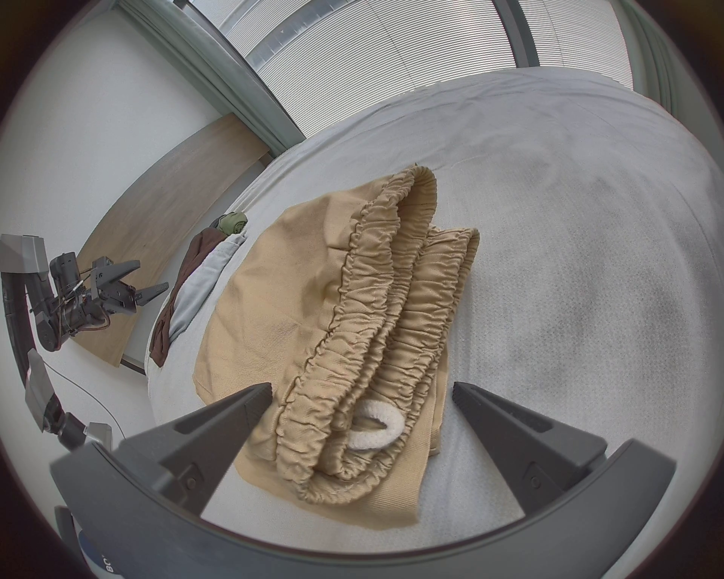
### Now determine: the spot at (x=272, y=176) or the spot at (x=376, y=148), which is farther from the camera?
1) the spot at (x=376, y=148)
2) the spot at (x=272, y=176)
2

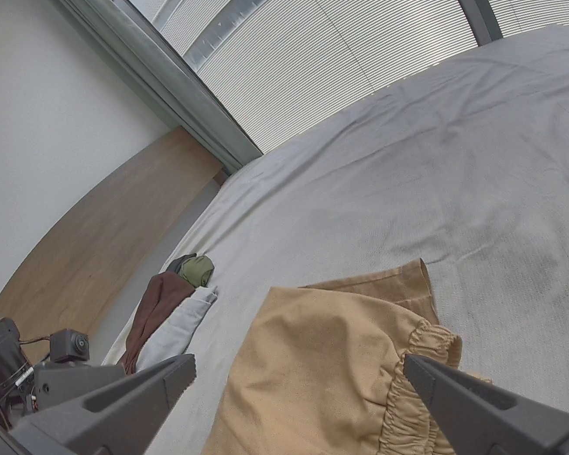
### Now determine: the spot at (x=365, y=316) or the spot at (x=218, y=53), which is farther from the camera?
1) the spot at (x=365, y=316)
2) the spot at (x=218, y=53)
2

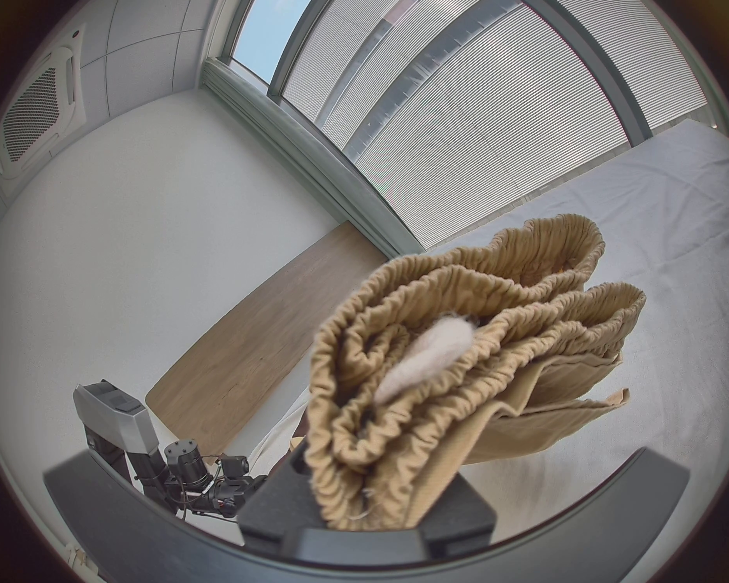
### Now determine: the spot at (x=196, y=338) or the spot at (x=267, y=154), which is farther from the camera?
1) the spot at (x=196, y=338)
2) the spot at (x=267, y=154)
2

